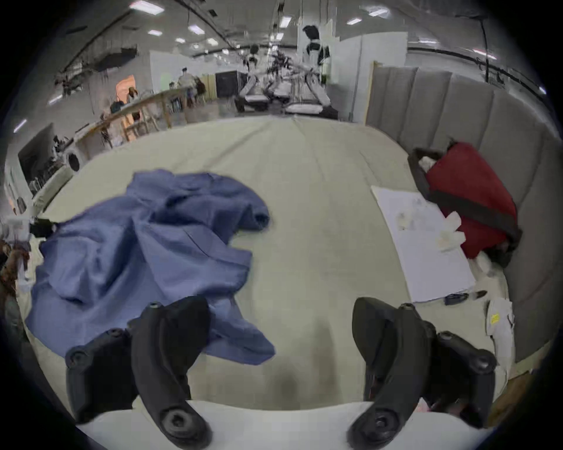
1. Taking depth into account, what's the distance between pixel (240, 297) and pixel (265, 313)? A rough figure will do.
I get 3 centimeters.
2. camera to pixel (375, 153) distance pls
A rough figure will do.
Pixel (375, 153) sits about 38 centimeters away.
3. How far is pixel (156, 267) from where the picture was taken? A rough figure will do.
Pixel (156, 267) sits about 14 centimeters away.
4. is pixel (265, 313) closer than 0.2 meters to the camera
yes
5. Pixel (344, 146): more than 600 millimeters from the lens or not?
no
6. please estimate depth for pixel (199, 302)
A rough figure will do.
Estimated at 8 centimeters.
